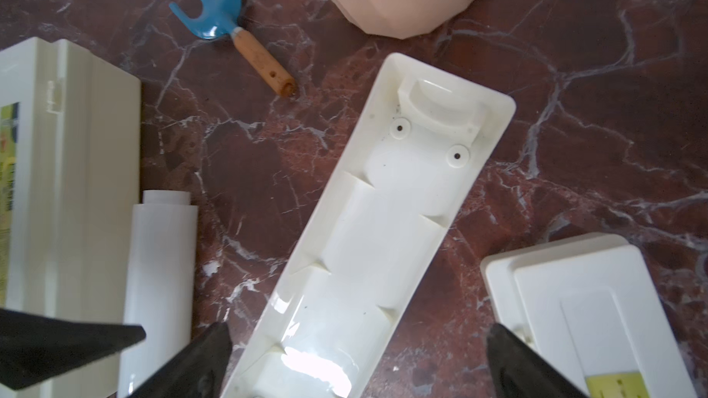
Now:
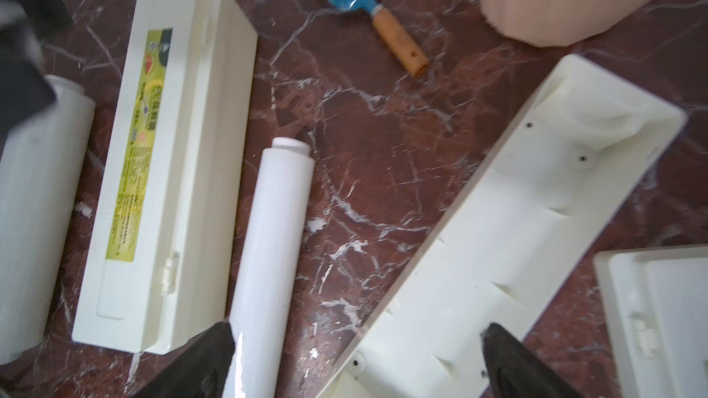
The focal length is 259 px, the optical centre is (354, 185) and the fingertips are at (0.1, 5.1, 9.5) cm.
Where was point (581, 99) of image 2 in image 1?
[432, 94]
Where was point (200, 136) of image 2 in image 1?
[61, 203]
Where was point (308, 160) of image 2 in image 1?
[186, 207]
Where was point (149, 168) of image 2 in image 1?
[10, 251]
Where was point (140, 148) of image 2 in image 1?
[3, 230]
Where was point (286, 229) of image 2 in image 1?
[165, 283]
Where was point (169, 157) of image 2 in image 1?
[26, 236]
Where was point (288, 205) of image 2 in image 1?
[163, 259]
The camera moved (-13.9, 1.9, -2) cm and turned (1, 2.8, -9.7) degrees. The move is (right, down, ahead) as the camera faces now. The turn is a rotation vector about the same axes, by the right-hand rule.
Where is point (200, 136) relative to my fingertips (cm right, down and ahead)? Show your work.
Match in image 1: (61, 203)
Lens distortion: small
Corrected for the turn = (61, 203) rotated by (-1, -2.8, 9.7) degrees = (31, 155)
Parallax in x = 31 - 200 = -169 px
Pixels from centre = 31 - 354 = -323 px
Depth = (focal length * move right - pixels from centre * move ahead) / parallax = (259 * (-13.9) - (-323) * (-2)) / (-169) = (-3600.1 - 646) / (-169) = -4246.1 / (-169) = 25.1 cm
Right of the camera ≈ -14.9 cm
Down from the camera ≈ -4.4 cm
From the fingertips = (right, down, depth) - fingertips = (-14.9, -4.4, 25.1) - (0.1, 5.1, 9.5) = (-15.0, -9.5, 15.6) cm
Would closing now pinch that exact spot? no
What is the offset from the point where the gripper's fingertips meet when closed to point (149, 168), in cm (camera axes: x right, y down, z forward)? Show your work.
Match in image 1: (10, 251)
Lens distortion: small
Corrected for the turn = (10, 251) rotated by (-1, -2.8, 9.7) degrees = (-36, 196)
Parallax in x = -36 - 149 = -185 px
Pixels from centre = -36 - 354 = -390 px
Depth = (focal length * move right - pixels from centre * move ahead) / parallax = (259 * (-13.9) - (-390) * (-2)) / (-185) = (-3600.1 - 780) / (-185) = -4380.1 / (-185) = 23.7 cm
Right of the camera = (x - centre x) * depth / focal length = (149 - 354) * 23.7 / 259 = -18.8 cm
Down from the camera = (y - centre y) * depth / focal length = (168 - 185) * 23.7 / 259 = -1.6 cm
From the fingertips = (right, down, depth) - fingertips = (-18.8, -1.6, 23.7) - (0.1, 5.1, 9.5) = (-18.9, -6.7, 14.2) cm
Would closing now pinch that exact spot? no
